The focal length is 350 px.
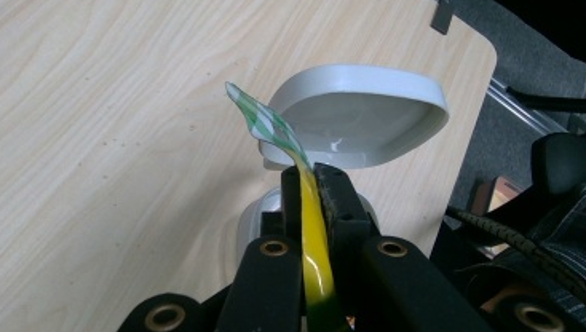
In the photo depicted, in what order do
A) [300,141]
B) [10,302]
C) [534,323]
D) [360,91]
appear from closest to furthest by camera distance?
[534,323] → [360,91] → [300,141] → [10,302]

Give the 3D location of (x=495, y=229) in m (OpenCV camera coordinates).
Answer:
(0.168, 0.052, 0.290)

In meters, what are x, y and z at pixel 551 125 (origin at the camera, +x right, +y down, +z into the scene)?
(0.947, -0.149, 1.294)

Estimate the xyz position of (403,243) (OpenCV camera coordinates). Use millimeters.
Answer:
(23, 16, 74)

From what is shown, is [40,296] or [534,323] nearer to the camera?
[534,323]

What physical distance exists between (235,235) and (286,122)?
6.43 inches

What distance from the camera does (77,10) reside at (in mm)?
282

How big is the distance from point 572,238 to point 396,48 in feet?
0.761

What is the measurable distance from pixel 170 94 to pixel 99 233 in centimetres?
12.2

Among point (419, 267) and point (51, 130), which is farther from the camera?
point (51, 130)

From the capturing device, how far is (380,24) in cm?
37.6

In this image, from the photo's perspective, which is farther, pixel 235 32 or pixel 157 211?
pixel 235 32

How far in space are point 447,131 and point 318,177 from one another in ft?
0.987

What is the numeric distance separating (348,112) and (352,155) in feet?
0.140

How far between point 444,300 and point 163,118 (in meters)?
0.263

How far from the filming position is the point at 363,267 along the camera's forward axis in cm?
7.1

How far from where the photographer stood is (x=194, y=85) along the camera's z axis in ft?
0.965

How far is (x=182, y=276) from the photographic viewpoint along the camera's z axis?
9.83 inches

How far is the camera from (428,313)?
54mm

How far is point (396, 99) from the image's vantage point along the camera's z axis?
0.137 meters

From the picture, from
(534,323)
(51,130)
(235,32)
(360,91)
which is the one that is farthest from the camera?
(235,32)

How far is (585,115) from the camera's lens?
4.476ft

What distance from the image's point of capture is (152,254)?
0.248 metres
